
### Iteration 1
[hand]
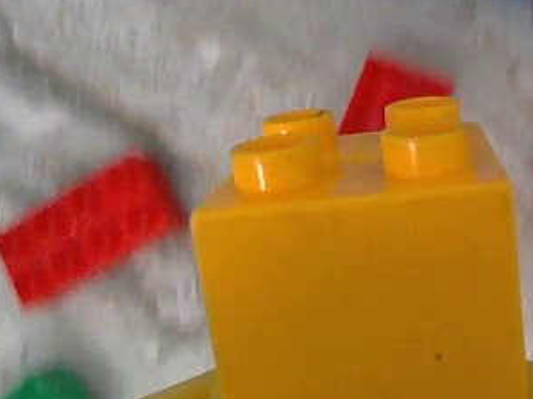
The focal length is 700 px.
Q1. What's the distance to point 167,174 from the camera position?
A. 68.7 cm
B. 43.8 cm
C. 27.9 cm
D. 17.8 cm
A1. C. 27.9 cm


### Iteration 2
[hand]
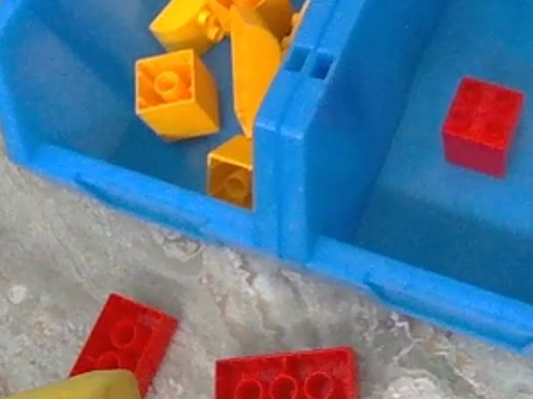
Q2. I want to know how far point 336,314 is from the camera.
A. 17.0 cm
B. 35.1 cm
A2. B. 35.1 cm


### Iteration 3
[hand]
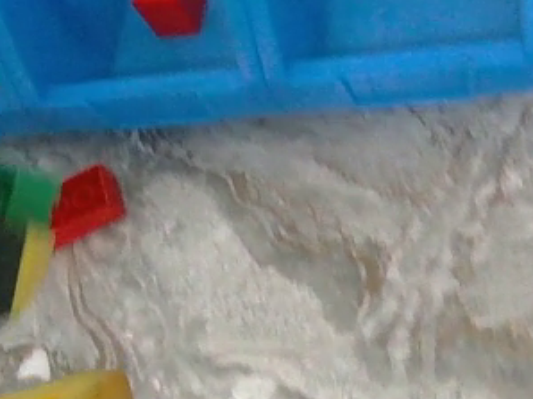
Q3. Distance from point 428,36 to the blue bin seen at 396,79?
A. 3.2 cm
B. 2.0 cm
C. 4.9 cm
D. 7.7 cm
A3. D. 7.7 cm

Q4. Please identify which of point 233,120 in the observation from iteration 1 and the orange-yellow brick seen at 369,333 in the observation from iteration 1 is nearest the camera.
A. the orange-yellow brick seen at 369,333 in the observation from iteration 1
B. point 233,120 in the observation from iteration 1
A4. A. the orange-yellow brick seen at 369,333 in the observation from iteration 1

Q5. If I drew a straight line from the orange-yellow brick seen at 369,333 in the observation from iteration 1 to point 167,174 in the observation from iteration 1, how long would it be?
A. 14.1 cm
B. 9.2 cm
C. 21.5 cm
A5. C. 21.5 cm

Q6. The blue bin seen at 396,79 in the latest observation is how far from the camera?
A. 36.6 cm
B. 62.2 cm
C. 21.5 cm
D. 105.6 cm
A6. A. 36.6 cm

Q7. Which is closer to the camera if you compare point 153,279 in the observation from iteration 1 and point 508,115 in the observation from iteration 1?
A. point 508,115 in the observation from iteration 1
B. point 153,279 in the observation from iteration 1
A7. A. point 508,115 in the observation from iteration 1

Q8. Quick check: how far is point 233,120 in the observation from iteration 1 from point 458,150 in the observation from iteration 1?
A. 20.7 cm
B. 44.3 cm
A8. A. 20.7 cm

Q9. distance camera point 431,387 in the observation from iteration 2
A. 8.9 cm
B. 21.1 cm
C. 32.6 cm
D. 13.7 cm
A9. C. 32.6 cm

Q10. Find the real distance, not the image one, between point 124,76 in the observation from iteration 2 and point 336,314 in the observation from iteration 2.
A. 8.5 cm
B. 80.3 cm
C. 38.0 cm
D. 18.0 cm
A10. D. 18.0 cm

